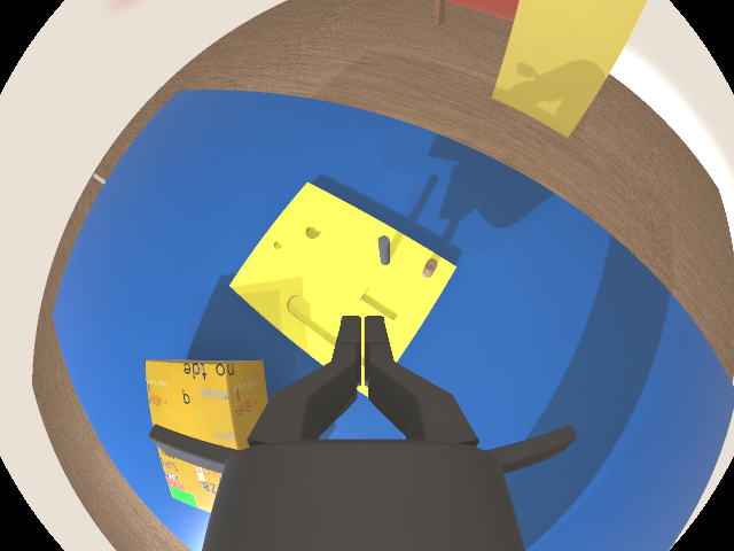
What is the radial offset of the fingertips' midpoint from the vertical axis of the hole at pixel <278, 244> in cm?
10 centimetres
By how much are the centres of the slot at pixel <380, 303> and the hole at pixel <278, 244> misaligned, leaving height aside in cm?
9 centimetres
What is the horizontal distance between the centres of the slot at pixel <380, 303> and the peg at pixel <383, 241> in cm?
3 centimetres
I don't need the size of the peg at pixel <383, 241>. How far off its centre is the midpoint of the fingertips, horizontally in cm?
6 centimetres
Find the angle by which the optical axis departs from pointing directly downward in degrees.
16°
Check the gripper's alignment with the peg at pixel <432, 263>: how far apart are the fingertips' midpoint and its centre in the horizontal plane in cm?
6 centimetres
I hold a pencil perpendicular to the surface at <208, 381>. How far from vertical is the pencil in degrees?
0°
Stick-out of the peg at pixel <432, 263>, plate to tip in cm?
2 centimetres
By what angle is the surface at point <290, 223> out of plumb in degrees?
90°
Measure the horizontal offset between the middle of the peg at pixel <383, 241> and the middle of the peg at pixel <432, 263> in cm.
3 centimetres
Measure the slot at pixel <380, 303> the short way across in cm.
1 centimetre
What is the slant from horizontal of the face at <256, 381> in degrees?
90°
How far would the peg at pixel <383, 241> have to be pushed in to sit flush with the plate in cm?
4 centimetres
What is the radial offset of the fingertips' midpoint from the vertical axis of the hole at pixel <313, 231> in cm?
9 centimetres
